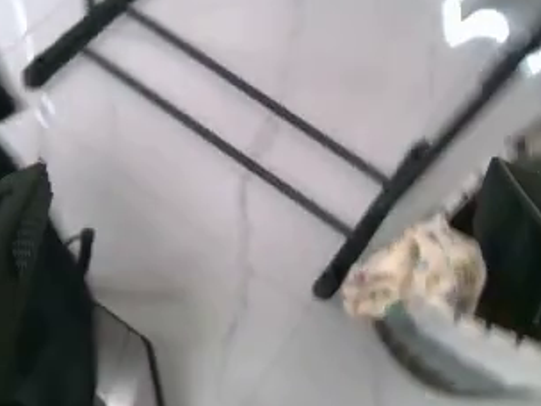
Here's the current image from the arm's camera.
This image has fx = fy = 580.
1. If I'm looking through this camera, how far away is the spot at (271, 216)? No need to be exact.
1122mm.
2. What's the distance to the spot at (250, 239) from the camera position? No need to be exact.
1097mm.
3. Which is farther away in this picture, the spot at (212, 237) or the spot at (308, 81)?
The spot at (308, 81).
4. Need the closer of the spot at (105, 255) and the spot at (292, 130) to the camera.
The spot at (105, 255).
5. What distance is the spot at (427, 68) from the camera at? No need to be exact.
1327mm.
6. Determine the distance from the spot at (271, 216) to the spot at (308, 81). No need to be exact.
331mm.
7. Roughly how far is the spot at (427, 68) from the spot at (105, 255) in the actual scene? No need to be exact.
821mm.
